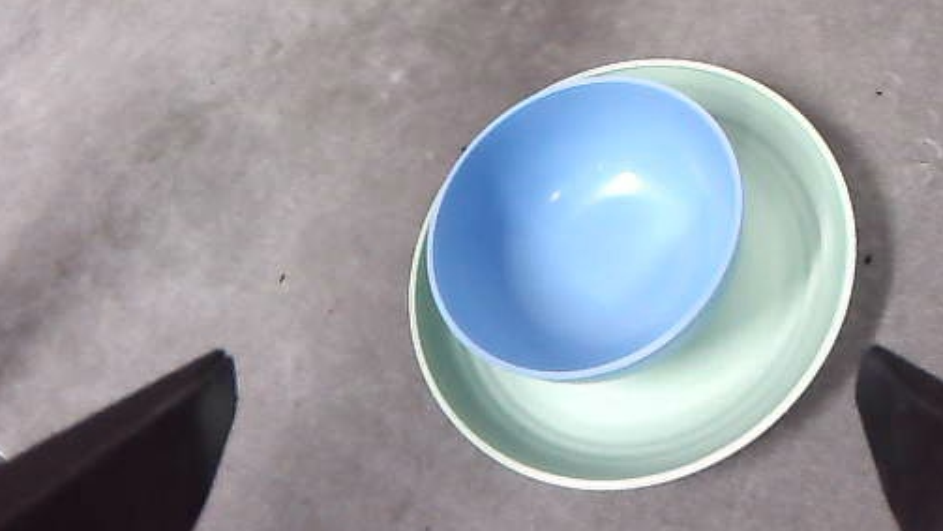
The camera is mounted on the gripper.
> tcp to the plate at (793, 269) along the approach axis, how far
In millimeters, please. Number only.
215
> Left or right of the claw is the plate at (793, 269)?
right
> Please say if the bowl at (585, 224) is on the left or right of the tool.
right
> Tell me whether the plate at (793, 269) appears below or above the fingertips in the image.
above
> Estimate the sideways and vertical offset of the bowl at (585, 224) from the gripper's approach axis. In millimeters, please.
right: 19 and down: 98
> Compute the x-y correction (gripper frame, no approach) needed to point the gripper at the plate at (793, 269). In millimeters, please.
right: 105 and down: 96
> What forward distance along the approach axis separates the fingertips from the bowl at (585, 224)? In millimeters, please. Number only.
265
